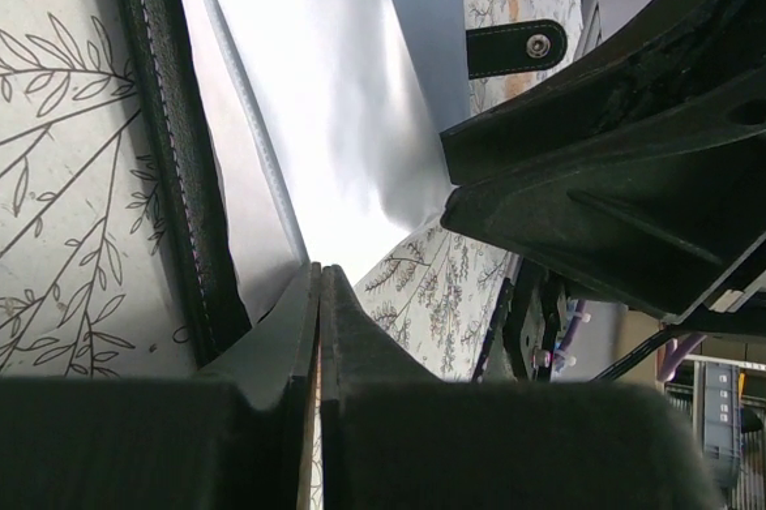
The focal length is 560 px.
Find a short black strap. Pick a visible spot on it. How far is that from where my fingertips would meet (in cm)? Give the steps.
Where the fingertips would meet: pixel (320, 273), depth ≈ 14.9 cm
Short black strap: pixel (516, 47), depth ≈ 23.0 cm
Forward = object depth - fingertip depth = 23.0 - 14.9 = 8.1 cm
Right of the fingertips ≈ 7.9 cm
Down from the fingertips ≈ -8.3 cm
Straight-line distance = √(forward² + right² + down²) = √(8.1² + 7.9² + (-8.3)²) = 14.0 cm
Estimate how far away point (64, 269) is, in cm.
9.7
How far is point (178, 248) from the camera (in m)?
0.117
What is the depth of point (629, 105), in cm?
17.8
